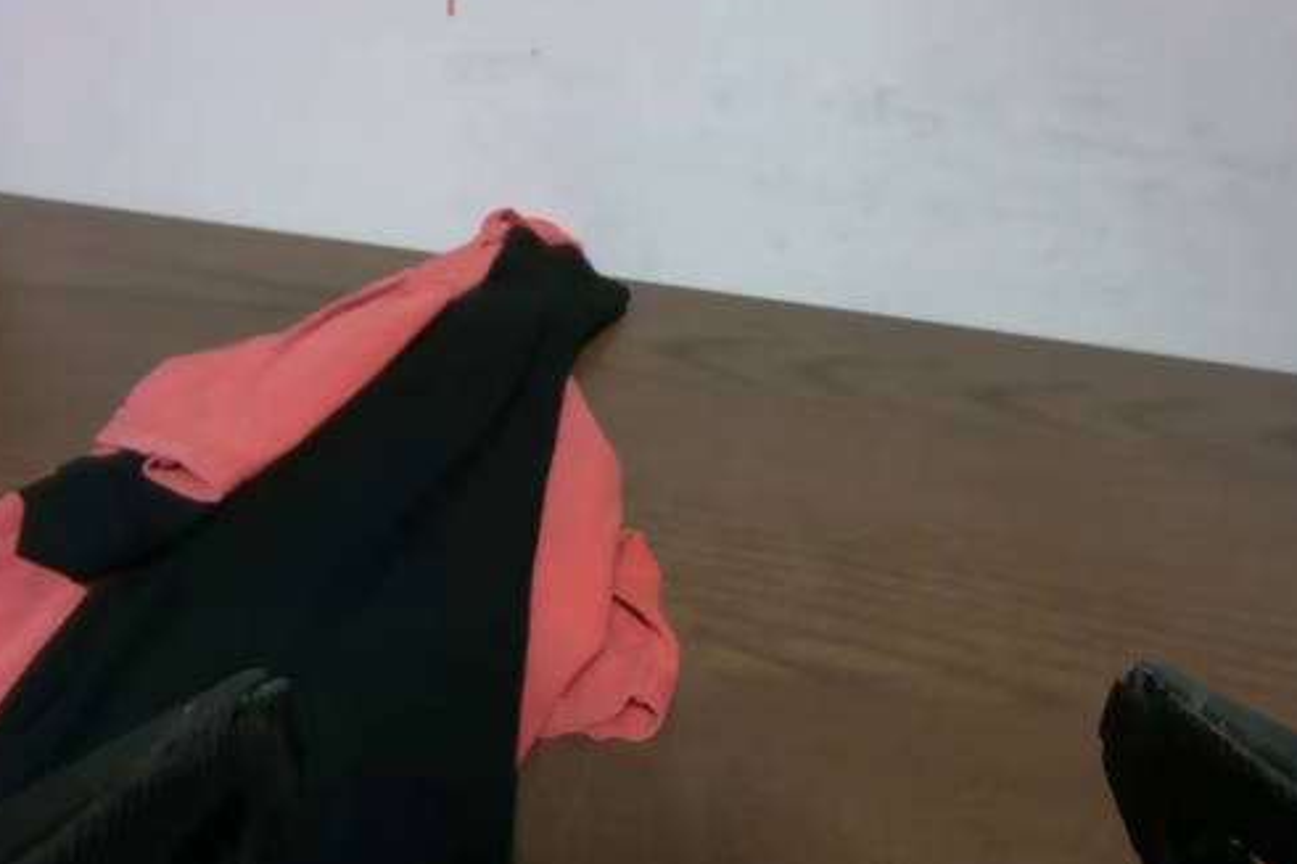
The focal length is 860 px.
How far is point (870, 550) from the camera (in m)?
0.390
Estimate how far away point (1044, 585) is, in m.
0.386
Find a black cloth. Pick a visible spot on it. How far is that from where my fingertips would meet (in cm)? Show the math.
Where the fingertips would meet: at (698, 712), depth ≈ 9.5 cm
Black cloth: at (344, 579), depth ≈ 29.5 cm
Ahead = object depth - fingertip depth = 29.5 - 9.5 = 20.0 cm
Right of the fingertips ≈ -12.4 cm
Down from the fingertips ≈ 2.5 cm
Distance = √(ahead² + right² + down²) = √(20.0² + (-12.4)² + 2.5²) = 23.7 cm
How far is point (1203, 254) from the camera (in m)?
0.589
